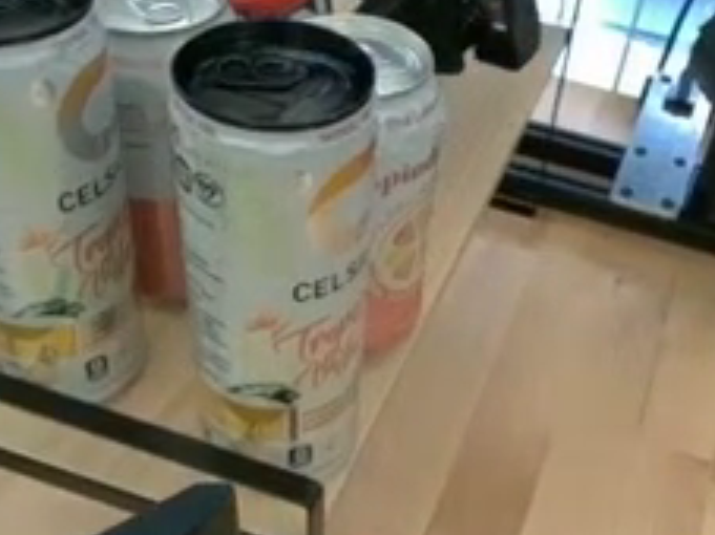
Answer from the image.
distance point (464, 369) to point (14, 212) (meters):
0.34
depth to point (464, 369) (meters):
0.61
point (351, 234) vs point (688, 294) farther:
point (688, 294)
